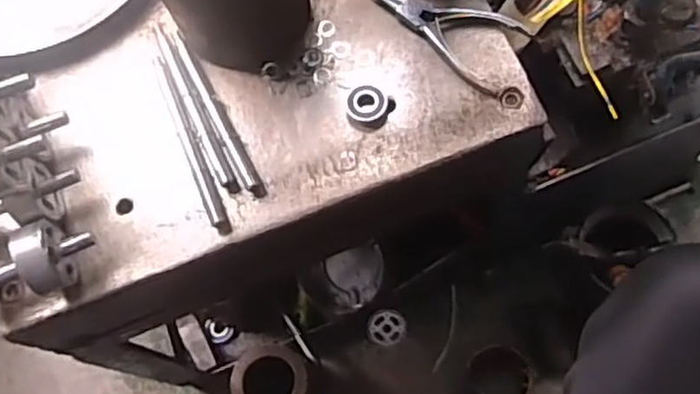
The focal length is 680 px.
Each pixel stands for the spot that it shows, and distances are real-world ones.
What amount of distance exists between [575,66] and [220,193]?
1.200 ft

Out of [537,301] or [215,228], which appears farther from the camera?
[537,301]

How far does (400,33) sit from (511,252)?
0.449 metres

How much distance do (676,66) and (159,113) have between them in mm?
459

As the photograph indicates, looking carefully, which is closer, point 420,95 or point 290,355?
point 420,95

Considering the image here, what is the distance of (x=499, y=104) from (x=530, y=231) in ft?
1.352

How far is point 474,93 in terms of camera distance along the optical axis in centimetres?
55.7

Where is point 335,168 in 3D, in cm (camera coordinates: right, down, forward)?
(-1.1, -2.3, 54.9)

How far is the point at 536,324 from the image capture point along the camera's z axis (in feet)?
3.044

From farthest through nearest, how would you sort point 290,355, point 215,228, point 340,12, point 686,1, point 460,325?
point 460,325 > point 290,355 > point 686,1 > point 340,12 > point 215,228

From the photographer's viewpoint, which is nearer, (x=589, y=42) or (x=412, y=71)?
(x=412, y=71)

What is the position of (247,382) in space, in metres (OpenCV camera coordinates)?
(-0.116, 0.213, 0.801)

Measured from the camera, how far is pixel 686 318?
1.474 feet

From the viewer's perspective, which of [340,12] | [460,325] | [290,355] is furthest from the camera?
[460,325]

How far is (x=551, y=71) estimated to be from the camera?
676 millimetres

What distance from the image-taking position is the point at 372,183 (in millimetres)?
543

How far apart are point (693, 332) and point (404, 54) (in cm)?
31.5

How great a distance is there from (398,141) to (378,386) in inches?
18.39

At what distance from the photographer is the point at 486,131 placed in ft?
1.787

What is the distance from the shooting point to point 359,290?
91.5 cm

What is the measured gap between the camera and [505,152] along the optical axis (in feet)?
3.024

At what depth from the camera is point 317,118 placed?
1.857 feet

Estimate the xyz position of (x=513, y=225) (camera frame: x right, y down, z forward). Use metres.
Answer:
(0.228, 0.039, 0.928)
